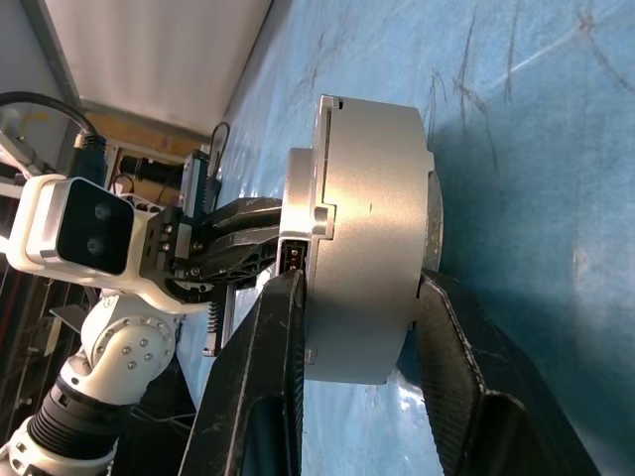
Looking at this photo, is the point at <102, 348> farther from the camera than the point at <576, 180>? True or false?
Answer:
true
How far does the camera sit from the point at <109, 317>?
Answer:
25 centimetres
Is the point at <446, 31> at less than 20 centimetres from the camera? True or false?
Answer:
true
what depth is the point at <586, 43> at
Answer:
10 centimetres
depth from camera for the motor housing at pixel <361, 239>
Answer:
9 centimetres
What's the depth of the point at <377, 160> in this frame?
Answer:
10 centimetres
Now find how far the point at <586, 43> is from the motor housing at pixel <361, 239>.
Answer:
8 centimetres
how far between the point at <377, 160> and the point at <102, 348>
Answer:
24 centimetres
